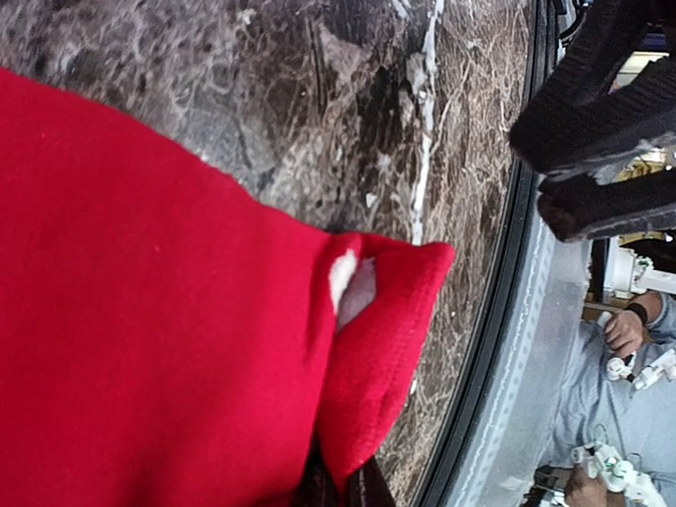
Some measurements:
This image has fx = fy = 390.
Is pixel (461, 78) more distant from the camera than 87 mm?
yes
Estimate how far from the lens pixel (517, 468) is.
The depth is 34.4 cm.
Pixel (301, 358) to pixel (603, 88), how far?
The distance is about 8.4 cm.
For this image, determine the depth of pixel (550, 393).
Looks like 41.7 cm.
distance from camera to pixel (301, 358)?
7.4 cm, roughly.
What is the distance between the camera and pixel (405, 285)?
Looks like 8.3 cm.
